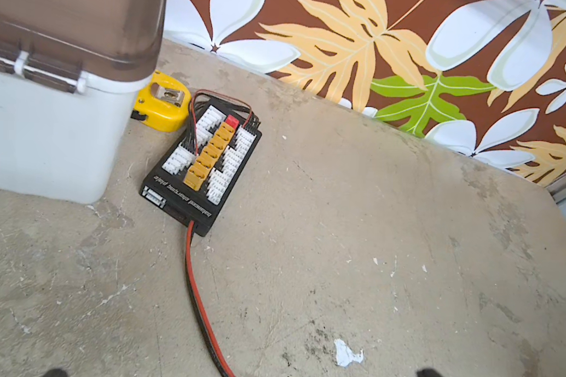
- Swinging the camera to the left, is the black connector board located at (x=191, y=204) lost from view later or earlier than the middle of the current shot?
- later
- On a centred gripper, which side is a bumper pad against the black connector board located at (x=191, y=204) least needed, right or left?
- right
